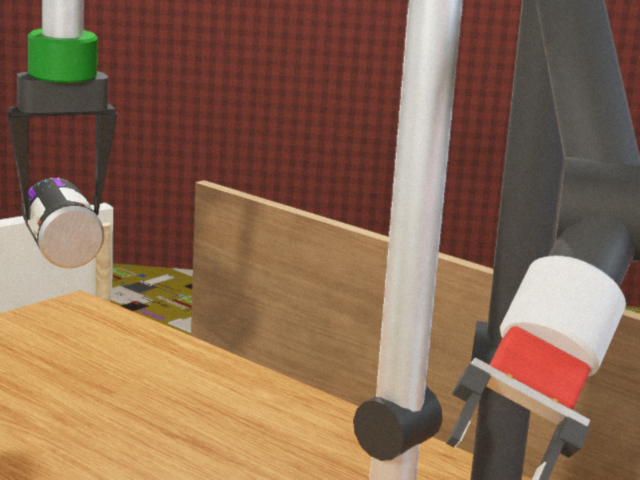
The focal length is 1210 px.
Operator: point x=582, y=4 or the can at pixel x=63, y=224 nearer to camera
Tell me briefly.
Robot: That's point x=582, y=4.
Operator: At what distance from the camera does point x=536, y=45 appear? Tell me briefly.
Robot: About 1.06 metres from the camera.
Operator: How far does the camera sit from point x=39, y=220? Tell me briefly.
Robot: Estimated at 1.35 metres.
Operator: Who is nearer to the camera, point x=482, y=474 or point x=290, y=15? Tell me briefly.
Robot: The closer one is point x=482, y=474.
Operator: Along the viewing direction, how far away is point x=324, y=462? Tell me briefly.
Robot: Its depth is about 1.42 metres.
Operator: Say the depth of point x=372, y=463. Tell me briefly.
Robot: Maybe 1.13 metres.
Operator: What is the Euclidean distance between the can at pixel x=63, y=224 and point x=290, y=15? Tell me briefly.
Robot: It comes to 2.78 metres.
